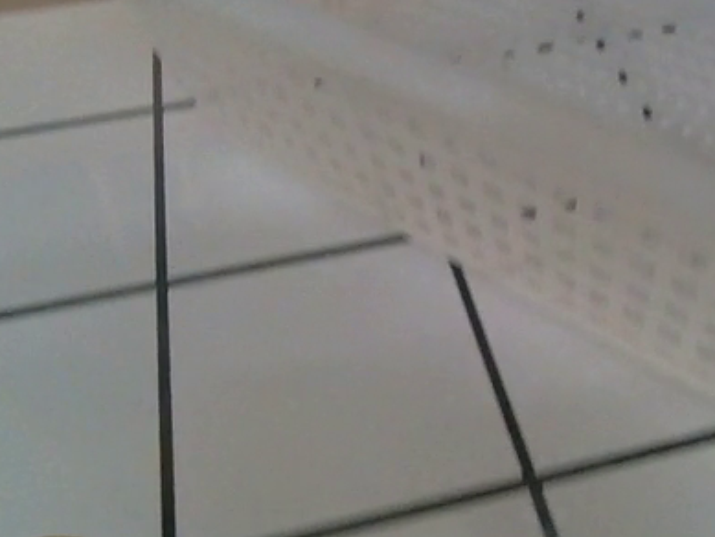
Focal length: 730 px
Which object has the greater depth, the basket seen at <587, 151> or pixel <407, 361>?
Of the basket seen at <587, 151> and pixel <407, 361>, the one sitting further away is pixel <407, 361>.
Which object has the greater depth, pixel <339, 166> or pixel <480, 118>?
Between pixel <339, 166> and pixel <480, 118>, the greater distance from the camera belongs to pixel <339, 166>.
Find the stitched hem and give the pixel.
I don't see a stitched hem.
